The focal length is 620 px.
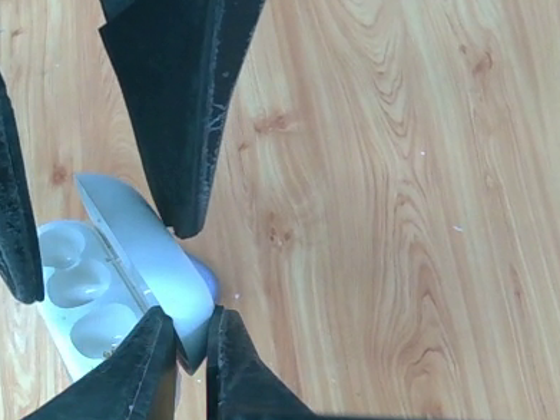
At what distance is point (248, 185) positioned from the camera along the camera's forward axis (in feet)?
1.544

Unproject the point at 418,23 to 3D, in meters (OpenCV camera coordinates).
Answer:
(0.113, -0.154, 0.538)

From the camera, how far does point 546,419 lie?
0.441 meters

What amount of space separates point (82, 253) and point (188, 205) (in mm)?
37

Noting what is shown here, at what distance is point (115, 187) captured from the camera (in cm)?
15.4

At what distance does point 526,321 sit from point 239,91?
27.6 centimetres

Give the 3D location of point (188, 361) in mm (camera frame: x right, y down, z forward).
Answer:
(-16, 26, 103)

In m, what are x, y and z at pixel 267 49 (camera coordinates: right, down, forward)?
(-0.012, -0.130, 0.512)

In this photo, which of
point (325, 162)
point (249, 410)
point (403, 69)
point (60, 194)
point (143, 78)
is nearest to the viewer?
point (249, 410)

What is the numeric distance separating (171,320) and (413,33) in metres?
0.457

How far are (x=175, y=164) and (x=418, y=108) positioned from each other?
0.399m

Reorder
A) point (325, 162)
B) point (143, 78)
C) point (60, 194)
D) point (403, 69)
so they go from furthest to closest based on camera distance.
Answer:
point (403, 69) > point (325, 162) > point (60, 194) > point (143, 78)

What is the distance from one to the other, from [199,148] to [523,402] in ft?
1.281

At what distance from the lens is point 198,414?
0.264ft

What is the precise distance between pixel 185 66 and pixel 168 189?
0.111 ft

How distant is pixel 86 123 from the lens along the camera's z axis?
1.541ft

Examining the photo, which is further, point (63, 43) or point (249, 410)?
point (63, 43)

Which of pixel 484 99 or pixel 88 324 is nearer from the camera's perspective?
pixel 88 324

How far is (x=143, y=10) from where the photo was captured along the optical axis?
0.131 meters

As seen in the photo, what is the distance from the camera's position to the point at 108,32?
14.6 cm

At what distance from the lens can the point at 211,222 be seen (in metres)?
0.457

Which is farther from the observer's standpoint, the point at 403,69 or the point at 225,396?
the point at 403,69

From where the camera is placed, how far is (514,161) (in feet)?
1.662
